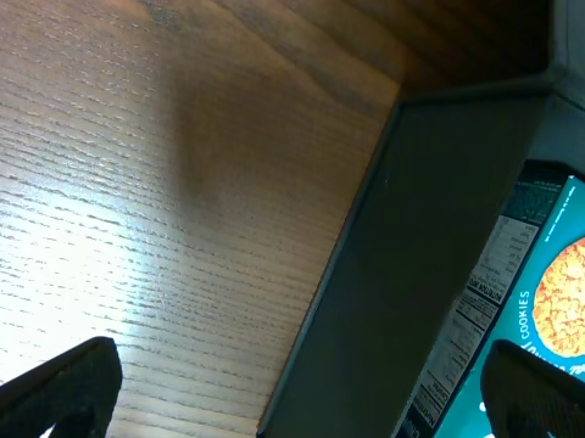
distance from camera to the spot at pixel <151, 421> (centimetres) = 19.0
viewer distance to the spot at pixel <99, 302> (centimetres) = 17.0
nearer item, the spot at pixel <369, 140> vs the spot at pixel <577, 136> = spot at pixel <577, 136>
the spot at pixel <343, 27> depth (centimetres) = 16.5
